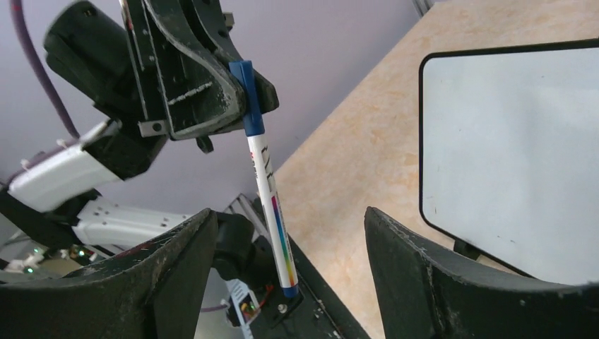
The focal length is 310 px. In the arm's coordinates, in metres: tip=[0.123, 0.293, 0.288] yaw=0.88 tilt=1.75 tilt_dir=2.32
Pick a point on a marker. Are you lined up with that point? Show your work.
Marker: at (242, 70)
Where the gripper would land if lowered vertically: below the image
Offset right in the image ≈ 0.009 m
Offset up in the image ≈ 0.055 m
Image right, in the arm's axes = (cos(yaw), sin(yaw)) = (cos(0.88), sin(0.88)) = (0.637, 0.771)
Image up, in the arm's axes = (-sin(yaw), cos(yaw)) = (-0.771, 0.637)
Move = offset right × image right + offset up × image up = 0.009 × (0.637, 0.771) + 0.055 × (-0.771, 0.637) = (-0.037, 0.042) m
New position = tip + move = (0.123, 0.293) + (-0.037, 0.042) = (0.086, 0.335) m
Length of the move = √((-0.037)² + 0.042²) = 0.056 m
Lined up (within 0.02 m)? 0.056 ≥ 0.02, so no
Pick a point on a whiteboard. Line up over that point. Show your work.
Whiteboard: at (510, 102)
Where the gripper would land if lowered vertically: below the image
Offset right in the image ≈ 0.150 m
Offset up in the image ≈ 0.136 m
Image right, in the arm's axes = (cos(yaw), sin(yaw)) = (cos(0.88), sin(0.88)) = (0.637, 0.771)
Image up, in the arm's axes = (-sin(yaw), cos(yaw)) = (-0.771, 0.637)
Move = offset right × image right + offset up × image up = 0.150 × (0.637, 0.771) + 0.136 × (-0.771, 0.637) = (-0.009, 0.202) m
New position = tip + move = (0.123, 0.293) + (-0.009, 0.202) = (0.114, 0.495) m
Length of the move = √((-0.009)² + 0.202²) = 0.202 m
Lined up to begin with (within 0.02 m)? 0.202 ≥ 0.02, so no
